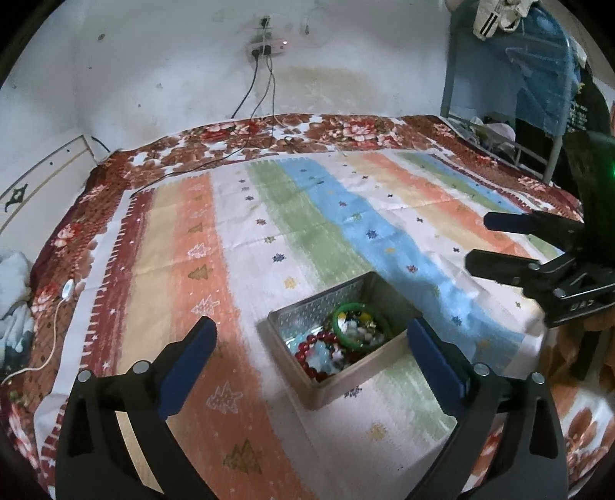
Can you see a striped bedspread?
yes
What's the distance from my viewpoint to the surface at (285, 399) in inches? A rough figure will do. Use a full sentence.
The range from the camera to the surface at (285, 399) is 8 in.
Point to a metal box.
(304, 315)
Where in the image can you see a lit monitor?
There isn't a lit monitor in this view.
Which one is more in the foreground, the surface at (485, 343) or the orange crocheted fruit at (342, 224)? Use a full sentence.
I'd need a view that shows the orange crocheted fruit, and this one doesn't.
